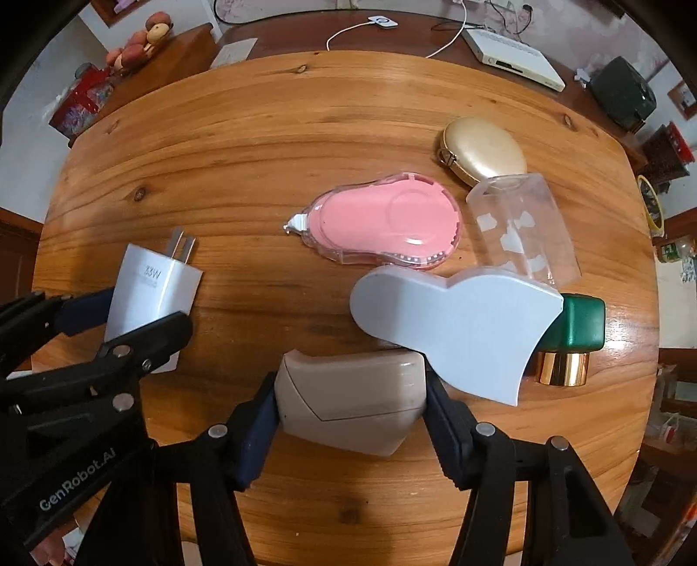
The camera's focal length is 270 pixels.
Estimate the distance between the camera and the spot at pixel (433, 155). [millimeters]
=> 127
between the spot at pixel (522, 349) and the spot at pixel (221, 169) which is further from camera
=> spot at pixel (221, 169)
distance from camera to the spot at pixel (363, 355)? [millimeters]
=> 102
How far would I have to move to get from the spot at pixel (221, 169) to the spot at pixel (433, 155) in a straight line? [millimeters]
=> 120
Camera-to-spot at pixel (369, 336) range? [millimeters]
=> 120
